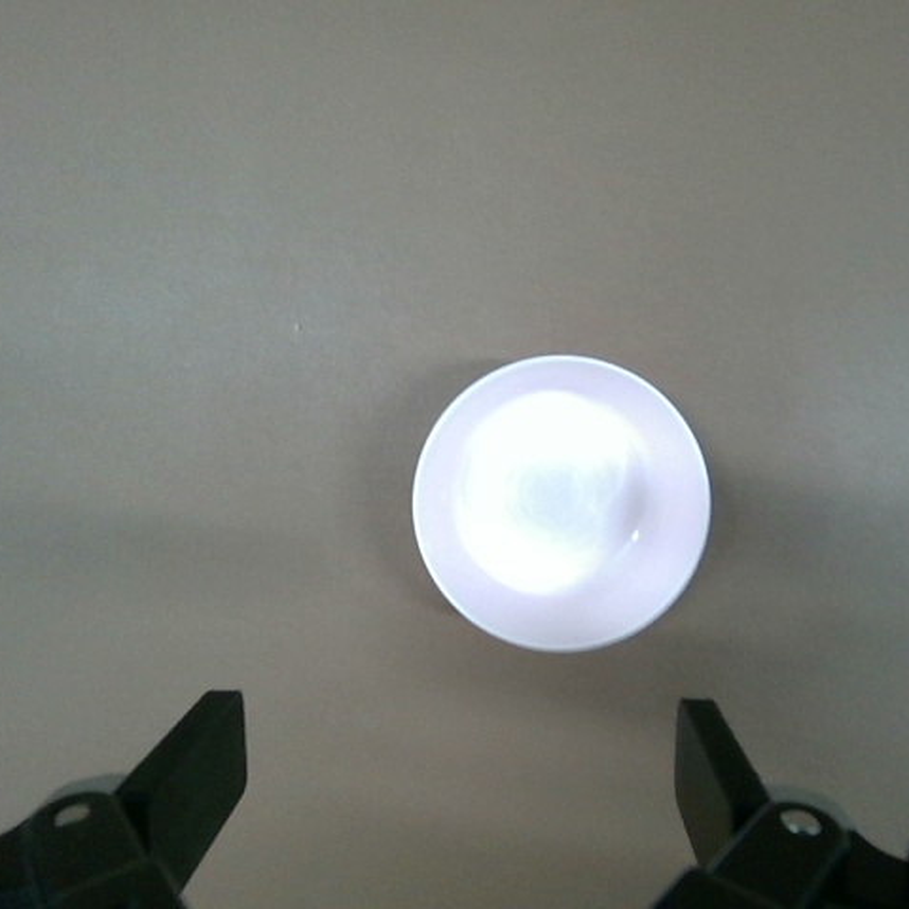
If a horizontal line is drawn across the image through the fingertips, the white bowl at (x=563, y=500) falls above it.
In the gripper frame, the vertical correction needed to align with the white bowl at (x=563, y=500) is 3.0 cm up.
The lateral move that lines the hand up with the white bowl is 3.5 cm to the right.
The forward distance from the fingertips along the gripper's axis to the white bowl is 17.4 cm.
